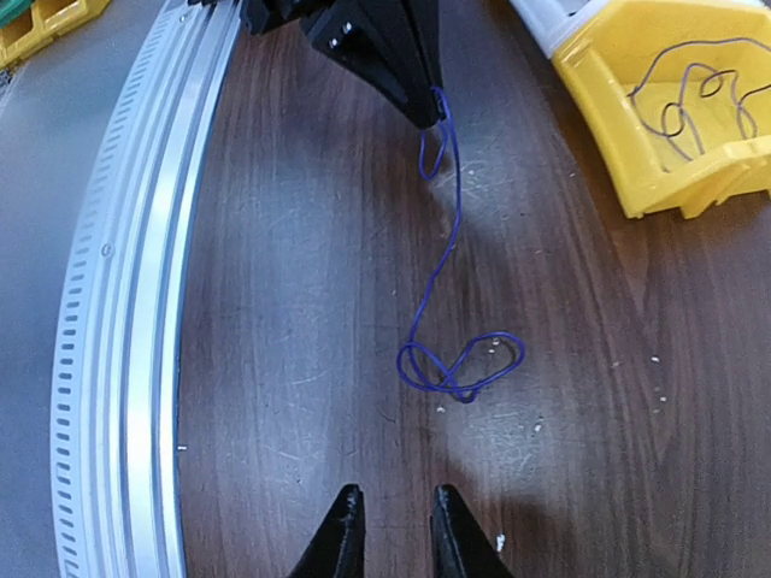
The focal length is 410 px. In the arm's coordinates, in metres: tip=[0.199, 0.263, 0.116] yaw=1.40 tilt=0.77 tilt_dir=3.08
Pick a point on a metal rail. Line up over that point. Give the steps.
Metal rail: at (113, 397)
Going straight down, the gripper lands at: (421, 467)
Offset right in the picture ≈ -0.201 m
Offset up in the picture ≈ 0.028 m
Picture right, in the arm's axes = (cos(yaw), sin(yaw)) = (cos(1.40), sin(1.40)) = (0.170, 0.985)
Picture up, in the arm's axes = (-sin(yaw), cos(yaw)) = (-0.985, 0.170)
Move = offset right · picture right + offset up · picture up = -0.201 · (0.170, 0.985) + 0.028 · (-0.985, 0.170) = (-0.062, -0.193) m
Goal = tip + move = (0.199, 0.263) + (-0.062, -0.193) = (0.137, 0.070) m
Distance to move = √((-0.062)² + (-0.193)²) = 0.203 m
Lined up before moving (within 0.02 m)? 0.203 ≥ 0.02, so no
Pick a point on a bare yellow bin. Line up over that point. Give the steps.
Bare yellow bin: at (604, 63)
Going straight down, the gripper lands at: (421, 467)
Offset right in the picture ≈ 0.120 m
Offset up in the picture ≈ 0.206 m
Picture right, in the arm's axes = (cos(yaw), sin(yaw)) = (cos(1.40), sin(1.40)) = (0.170, 0.985)
Picture up, in the arm's axes = (-sin(yaw), cos(yaw)) = (-0.985, 0.170)
Move = offset right · picture right + offset up · picture up = 0.120 · (0.170, 0.985) + 0.206 · (-0.985, 0.170) = (-0.183, 0.153) m
Goal = tip + move = (0.199, 0.263) + (-0.183, 0.153) = (0.016, 0.416) m
Distance to move = √((-0.183)² + 0.153²) = 0.239 m
Lined up before moving (within 0.02 m)? 0.239 ≥ 0.02, so no
